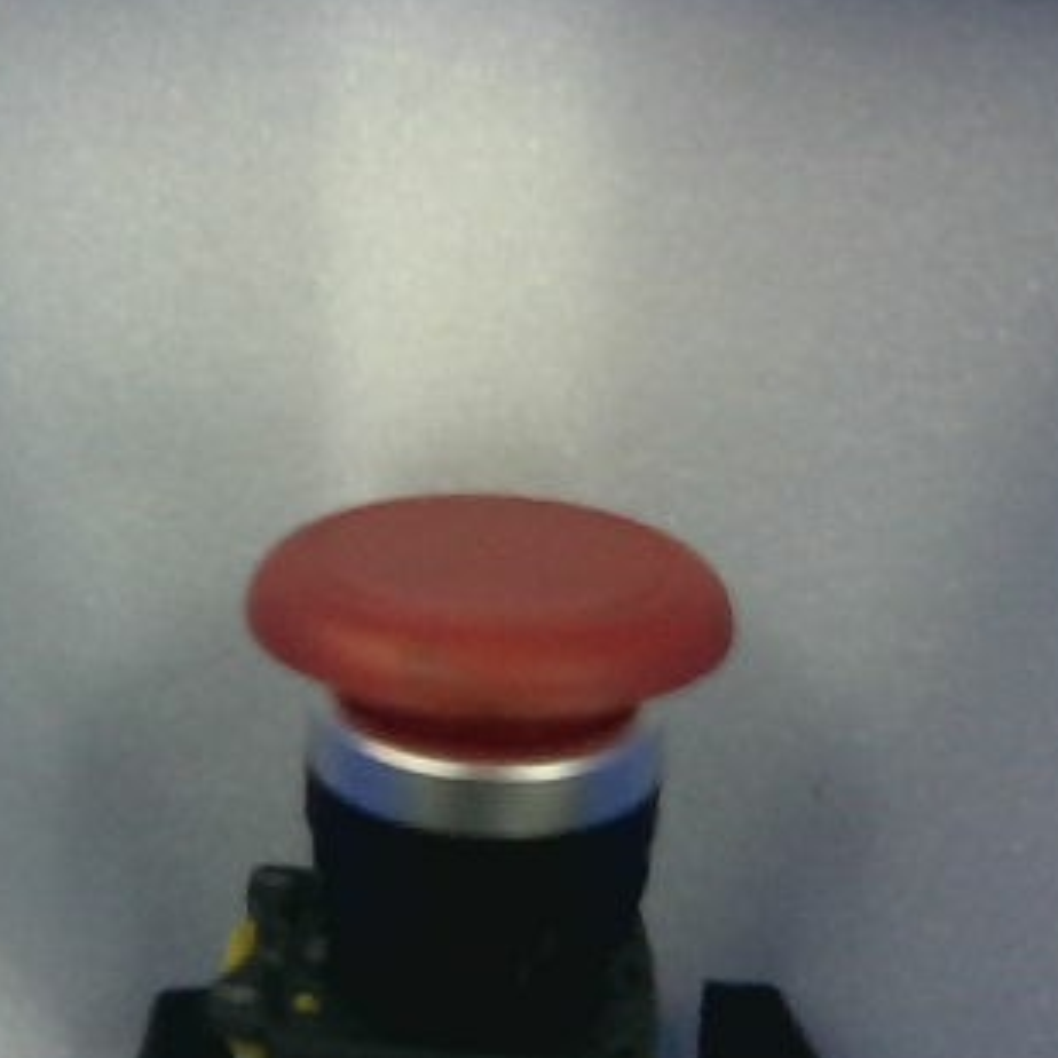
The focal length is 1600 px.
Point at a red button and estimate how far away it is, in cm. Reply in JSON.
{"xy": [472, 623], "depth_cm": 11.9}
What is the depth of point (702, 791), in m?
0.156
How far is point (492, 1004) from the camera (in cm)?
12.6
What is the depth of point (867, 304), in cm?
14.4
